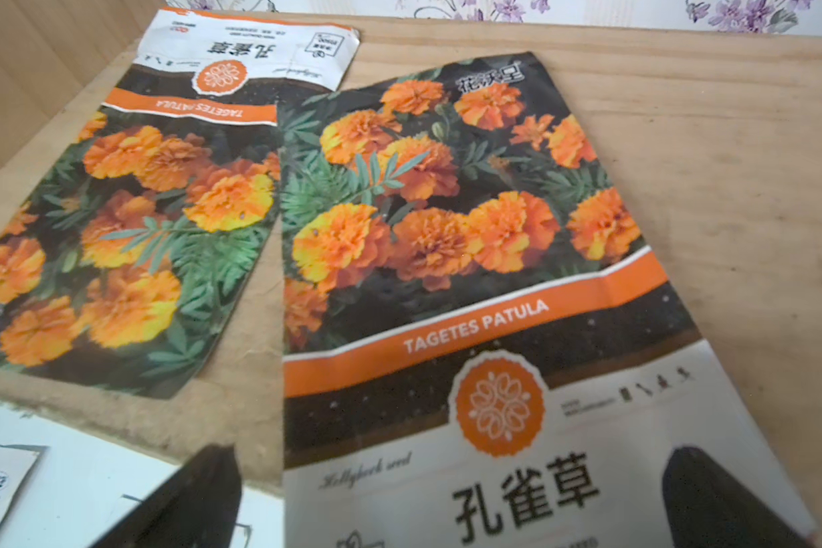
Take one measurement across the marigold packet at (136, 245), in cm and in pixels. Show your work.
Physical size ≈ 16.8 cm
Edge pixels: (39, 376), (302, 25)
Apparent size = sqrt((302 - 39)^2 + (376 - 25)^2) = 439 px
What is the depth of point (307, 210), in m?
0.159
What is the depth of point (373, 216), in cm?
15.4
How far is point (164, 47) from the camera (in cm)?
22.3
